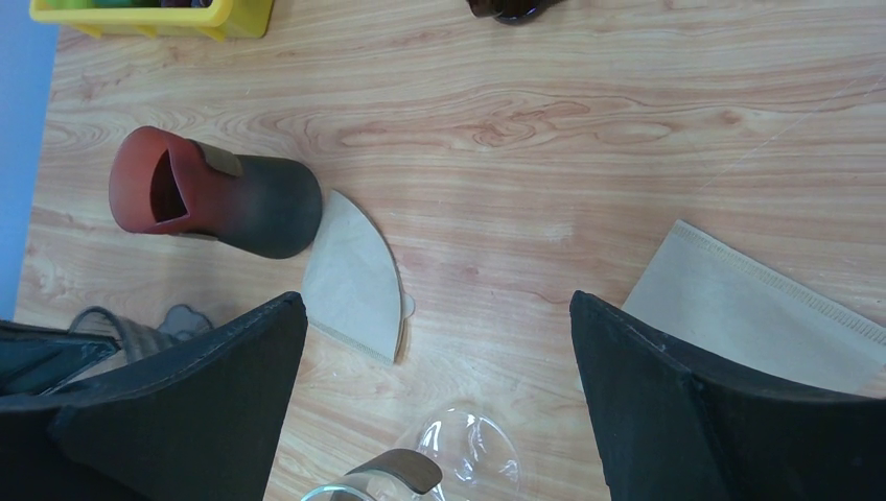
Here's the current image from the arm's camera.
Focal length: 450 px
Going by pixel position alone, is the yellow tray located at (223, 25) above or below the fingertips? Above.
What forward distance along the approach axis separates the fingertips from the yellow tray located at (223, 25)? About 350 millimeters.
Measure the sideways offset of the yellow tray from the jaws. Left by 200 millimeters.
